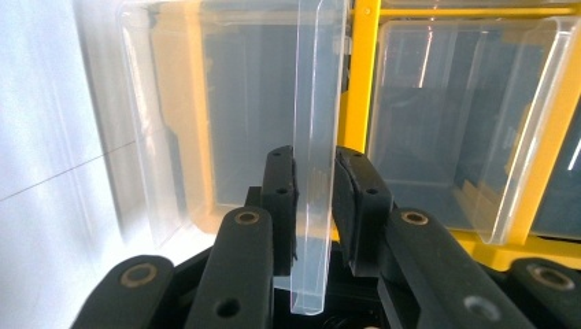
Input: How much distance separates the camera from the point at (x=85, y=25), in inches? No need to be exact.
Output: 5 in
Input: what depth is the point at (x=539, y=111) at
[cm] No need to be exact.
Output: 14 cm
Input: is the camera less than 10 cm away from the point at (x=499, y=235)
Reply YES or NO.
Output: NO
